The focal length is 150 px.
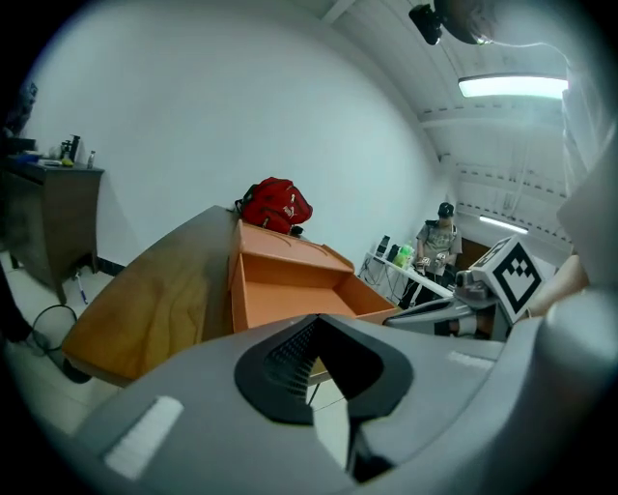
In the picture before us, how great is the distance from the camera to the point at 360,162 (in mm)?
1166

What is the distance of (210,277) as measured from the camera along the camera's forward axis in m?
0.205

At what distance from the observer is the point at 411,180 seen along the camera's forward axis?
5.188 ft

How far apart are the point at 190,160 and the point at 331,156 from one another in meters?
0.981

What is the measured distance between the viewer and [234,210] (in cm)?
85.4

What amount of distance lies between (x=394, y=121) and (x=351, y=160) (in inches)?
33.08

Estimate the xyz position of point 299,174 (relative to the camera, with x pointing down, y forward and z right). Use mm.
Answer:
(-521, 984, -77)

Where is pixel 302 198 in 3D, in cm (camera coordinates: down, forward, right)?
(-27.5, 80.7, -4.5)

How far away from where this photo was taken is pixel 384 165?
1.298 meters

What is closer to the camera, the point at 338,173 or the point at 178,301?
the point at 178,301

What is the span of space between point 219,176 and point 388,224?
1.734 meters

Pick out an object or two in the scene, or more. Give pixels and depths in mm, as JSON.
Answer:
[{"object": "drawer", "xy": [291, 295], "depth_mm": 250}]

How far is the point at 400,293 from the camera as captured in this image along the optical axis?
72.37 inches

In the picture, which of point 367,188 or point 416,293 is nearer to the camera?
point 367,188

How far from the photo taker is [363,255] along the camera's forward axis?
62.17 inches

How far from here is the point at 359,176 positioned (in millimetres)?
1212

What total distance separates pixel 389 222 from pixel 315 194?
106.3 centimetres

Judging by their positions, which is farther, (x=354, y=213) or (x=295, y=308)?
(x=354, y=213)
